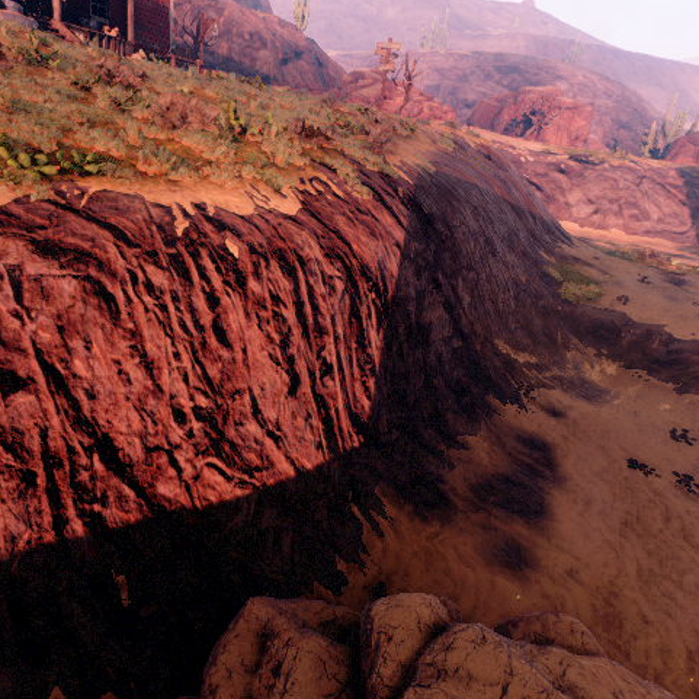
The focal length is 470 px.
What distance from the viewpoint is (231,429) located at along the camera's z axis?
633 centimetres

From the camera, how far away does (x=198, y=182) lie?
7424 millimetres

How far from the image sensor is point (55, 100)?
822 cm

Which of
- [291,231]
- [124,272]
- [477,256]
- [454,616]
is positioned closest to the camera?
[454,616]

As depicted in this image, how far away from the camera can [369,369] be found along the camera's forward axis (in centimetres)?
873

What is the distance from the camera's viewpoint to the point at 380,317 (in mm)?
8966

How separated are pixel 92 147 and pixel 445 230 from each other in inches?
334

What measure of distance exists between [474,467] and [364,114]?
14257 mm

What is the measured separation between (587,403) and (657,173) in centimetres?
3154

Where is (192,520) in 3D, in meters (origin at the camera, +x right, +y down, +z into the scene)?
(-1.91, 2.04, 5.74)

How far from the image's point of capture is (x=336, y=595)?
21.1 ft

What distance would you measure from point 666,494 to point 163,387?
998cm

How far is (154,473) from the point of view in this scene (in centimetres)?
563

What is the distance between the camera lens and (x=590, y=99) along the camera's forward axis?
200ft

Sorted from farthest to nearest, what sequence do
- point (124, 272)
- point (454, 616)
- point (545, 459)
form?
1. point (545, 459)
2. point (124, 272)
3. point (454, 616)

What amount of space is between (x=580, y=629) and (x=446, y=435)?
16.2 ft

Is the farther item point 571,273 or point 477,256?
point 571,273

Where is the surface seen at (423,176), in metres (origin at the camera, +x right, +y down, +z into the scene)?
(2.12, -5.06, 13.20)

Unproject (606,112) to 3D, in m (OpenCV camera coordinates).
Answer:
(33.76, -31.45, 60.68)

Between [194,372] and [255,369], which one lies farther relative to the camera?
[255,369]

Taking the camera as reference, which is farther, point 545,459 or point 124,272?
point 545,459

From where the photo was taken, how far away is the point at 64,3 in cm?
1646

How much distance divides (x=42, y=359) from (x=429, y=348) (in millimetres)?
7617
